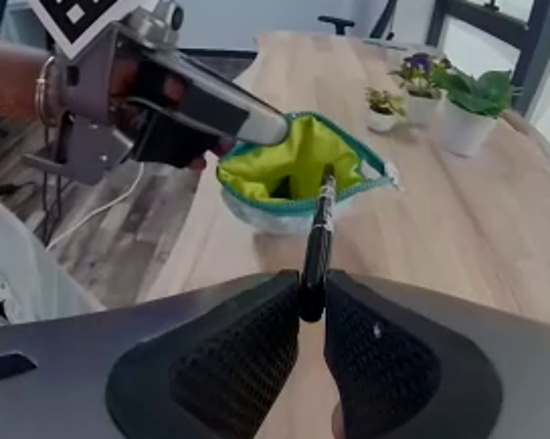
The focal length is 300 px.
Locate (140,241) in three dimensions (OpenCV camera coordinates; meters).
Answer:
(-0.587, 0.115, 1.343)

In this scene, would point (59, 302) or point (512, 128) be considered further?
point (512, 128)

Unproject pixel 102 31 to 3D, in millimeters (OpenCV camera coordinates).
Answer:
(-98, -95, 135)

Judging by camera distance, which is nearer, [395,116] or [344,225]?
[344,225]

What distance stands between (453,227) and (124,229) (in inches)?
53.69

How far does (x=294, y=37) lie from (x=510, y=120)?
2.718 feet

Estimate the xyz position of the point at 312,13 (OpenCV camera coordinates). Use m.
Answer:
(0.315, -1.861, 2.330)

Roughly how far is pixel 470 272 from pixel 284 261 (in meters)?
0.227

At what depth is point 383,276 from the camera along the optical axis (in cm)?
34.7

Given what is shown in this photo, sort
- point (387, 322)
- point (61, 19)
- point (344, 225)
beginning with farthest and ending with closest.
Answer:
point (344, 225) → point (61, 19) → point (387, 322)

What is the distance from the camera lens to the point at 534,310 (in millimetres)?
298

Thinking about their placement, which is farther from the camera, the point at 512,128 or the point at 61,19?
the point at 512,128

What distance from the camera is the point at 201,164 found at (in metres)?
0.247

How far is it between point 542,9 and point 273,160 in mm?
1180

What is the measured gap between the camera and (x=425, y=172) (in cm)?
47.3

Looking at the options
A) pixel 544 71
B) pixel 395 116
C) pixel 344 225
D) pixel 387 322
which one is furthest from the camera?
pixel 544 71

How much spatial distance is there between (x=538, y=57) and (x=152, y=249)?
5.581ft

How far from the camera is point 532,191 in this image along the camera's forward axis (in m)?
0.436

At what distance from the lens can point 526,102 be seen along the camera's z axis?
0.866m

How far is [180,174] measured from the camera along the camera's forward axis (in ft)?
5.394

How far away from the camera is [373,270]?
1.158ft

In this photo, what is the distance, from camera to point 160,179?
63.65 inches

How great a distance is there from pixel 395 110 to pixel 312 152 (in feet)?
1.213
